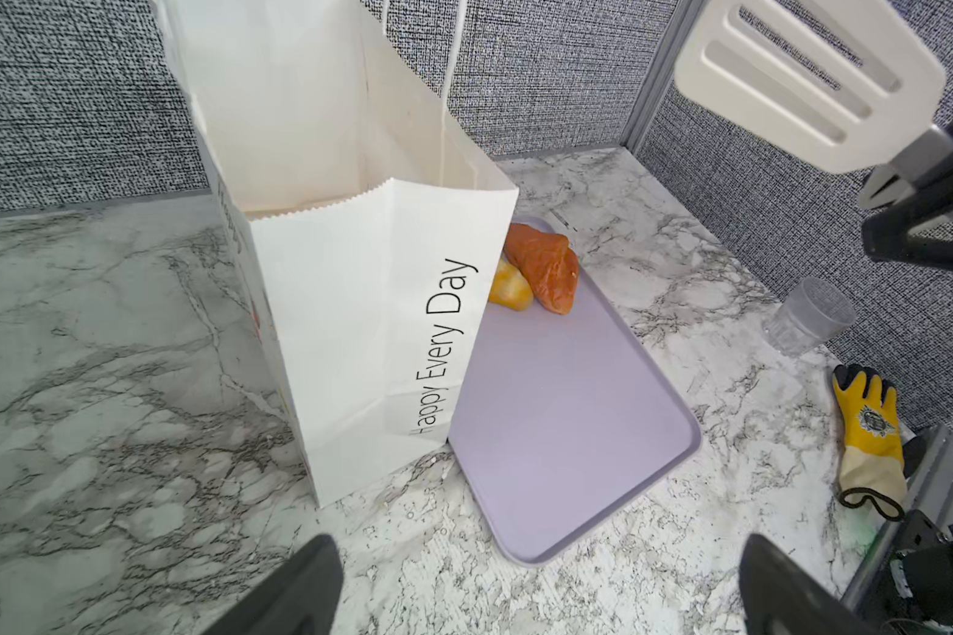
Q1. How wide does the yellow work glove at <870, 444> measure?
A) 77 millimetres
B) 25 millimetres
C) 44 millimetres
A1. A

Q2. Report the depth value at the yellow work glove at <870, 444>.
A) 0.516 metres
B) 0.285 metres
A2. A

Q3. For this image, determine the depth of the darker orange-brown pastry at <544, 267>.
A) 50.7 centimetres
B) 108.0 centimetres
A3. A

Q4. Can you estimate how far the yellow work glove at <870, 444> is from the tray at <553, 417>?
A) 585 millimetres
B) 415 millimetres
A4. B

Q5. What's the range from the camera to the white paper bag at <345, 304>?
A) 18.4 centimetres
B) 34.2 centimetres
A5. A

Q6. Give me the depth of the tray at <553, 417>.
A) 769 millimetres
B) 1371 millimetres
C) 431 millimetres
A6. C

